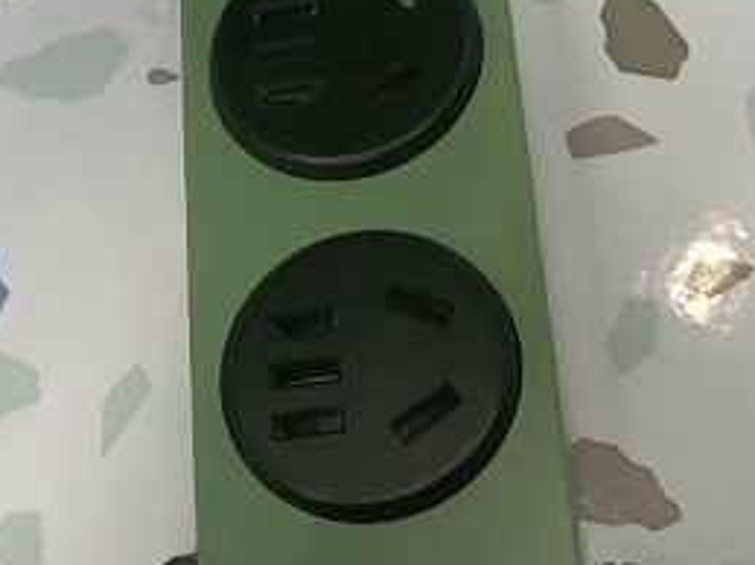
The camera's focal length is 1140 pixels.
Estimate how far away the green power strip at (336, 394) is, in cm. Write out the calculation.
Real span: about 4.4 cm
Edges: (193, 400), (557, 385)
Span in the image = sqrt((557 - 193)^2 + (400 - 385)^2) = 364 px
Distance from the camera = focal length * real span / span in the image = 1140 * 4.4 / 364 = 13.8 cm
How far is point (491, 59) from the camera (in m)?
0.147
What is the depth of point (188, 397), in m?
0.170
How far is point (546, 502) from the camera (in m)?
0.130
